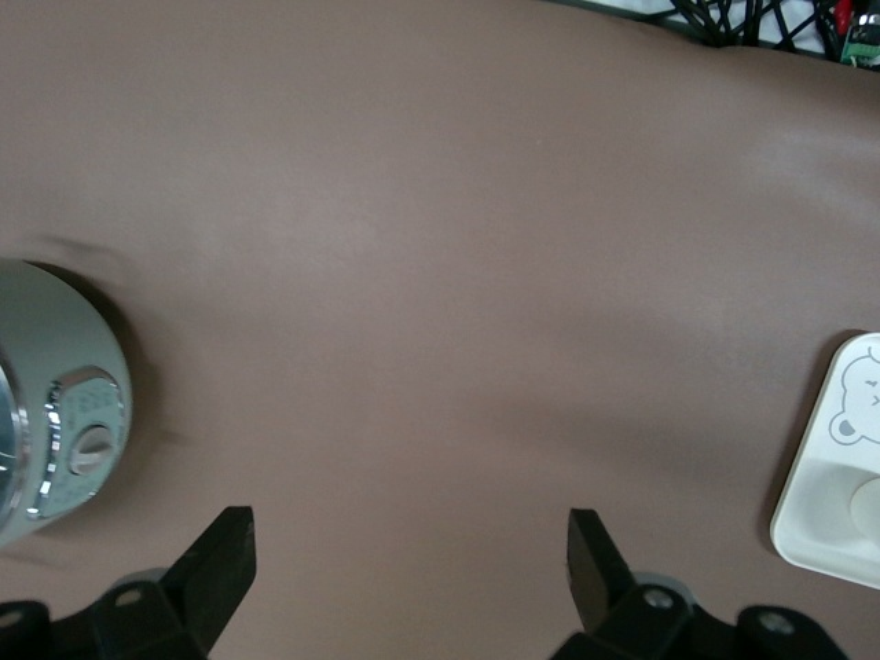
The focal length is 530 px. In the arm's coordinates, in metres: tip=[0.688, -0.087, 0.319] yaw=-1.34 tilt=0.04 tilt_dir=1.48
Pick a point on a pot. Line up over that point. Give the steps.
Pot: at (48, 406)
Going straight down, the gripper lands at: (448, 377)
Offset right in the picture ≈ -0.291 m
Offset up in the picture ≈ 0.000 m
Picture right, in the arm's axes = (cos(yaw), sin(yaw)) = (cos(-1.34), sin(-1.34)) = (0.229, -0.973)
Picture up, in the arm's axes = (-sin(yaw), cos(yaw)) = (0.973, 0.229)
Move = offset right * picture right + offset up * picture up = -0.291 * (0.229, -0.973) + 0.000 * (0.973, 0.229) = (-0.067, 0.283) m
Target = tip + move = (0.688, -0.087) + (-0.067, 0.283) = (0.621, 0.196) m
Distance to move = sqrt((-0.067)^2 + 0.283^2) = 0.291 m
Lined up to begin with (within 0.02 m)? 0.291 >= 0.02, so no
